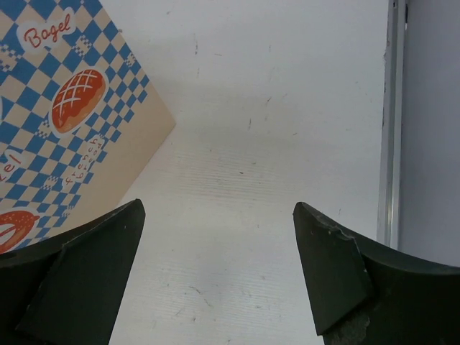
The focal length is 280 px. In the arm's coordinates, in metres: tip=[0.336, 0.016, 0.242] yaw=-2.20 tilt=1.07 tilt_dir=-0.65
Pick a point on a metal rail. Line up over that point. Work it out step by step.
Metal rail: at (392, 122)
Spot straight below the gripper: (219, 219)
Gap right in the image ≈ 0.253 m
Gap up in the image ≈ 0.142 m
Image right, in the arm's axes = (cos(yaw), sin(yaw)) = (cos(-2.20), sin(-2.20)) = (-0.589, -0.808)
Image up, in the arm's axes = (-sin(yaw), cos(yaw)) = (0.808, -0.589)
Move = gap right × image right + gap up × image up = 0.253 × (-0.589, -0.808) + 0.142 × (0.808, -0.589) = (-0.034, -0.288) m
Goal = tip + move = (0.336, 0.016) + (-0.034, -0.288) = (0.302, -0.272) m
Distance to move = √((-0.034)² + (-0.288)²) = 0.290 m
Lined up before moving (within 0.02 m)? 0.290 ≥ 0.02, so no
